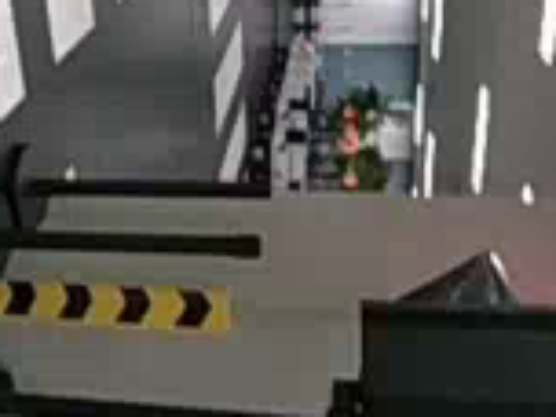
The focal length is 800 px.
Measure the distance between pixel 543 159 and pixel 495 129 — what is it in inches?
68.51

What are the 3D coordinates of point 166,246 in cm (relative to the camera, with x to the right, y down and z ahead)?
(-33.5, 11.2, 235.2)

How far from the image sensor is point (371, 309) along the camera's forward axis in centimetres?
166.9

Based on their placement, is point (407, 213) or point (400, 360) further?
point (407, 213)

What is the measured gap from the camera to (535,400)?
1626 mm

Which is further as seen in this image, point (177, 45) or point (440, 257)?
point (177, 45)

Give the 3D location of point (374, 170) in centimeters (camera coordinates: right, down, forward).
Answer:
(122.2, -52.0, 1060.6)

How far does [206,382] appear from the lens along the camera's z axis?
100.92 inches

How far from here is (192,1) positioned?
5744 millimetres

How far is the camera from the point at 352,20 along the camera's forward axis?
14.609 meters

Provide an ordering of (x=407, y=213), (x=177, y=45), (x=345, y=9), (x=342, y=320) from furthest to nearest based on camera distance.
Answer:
1. (x=345, y=9)
2. (x=177, y=45)
3. (x=407, y=213)
4. (x=342, y=320)

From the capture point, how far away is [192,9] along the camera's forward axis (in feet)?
18.873

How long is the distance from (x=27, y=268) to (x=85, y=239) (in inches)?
14.44

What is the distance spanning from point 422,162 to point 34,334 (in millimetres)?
10848

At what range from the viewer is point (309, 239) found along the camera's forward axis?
110.38 inches

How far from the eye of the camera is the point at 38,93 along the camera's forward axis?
2.868 metres

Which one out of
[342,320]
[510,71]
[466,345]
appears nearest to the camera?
[466,345]

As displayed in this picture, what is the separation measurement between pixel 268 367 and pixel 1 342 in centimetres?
88.3

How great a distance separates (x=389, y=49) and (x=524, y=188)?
822.3 centimetres

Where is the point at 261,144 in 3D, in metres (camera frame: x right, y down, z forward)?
(-0.221, -0.779, 9.577)

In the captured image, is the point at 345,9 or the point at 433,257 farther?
the point at 345,9

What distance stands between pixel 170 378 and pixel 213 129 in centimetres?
456.8

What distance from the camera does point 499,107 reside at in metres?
7.980
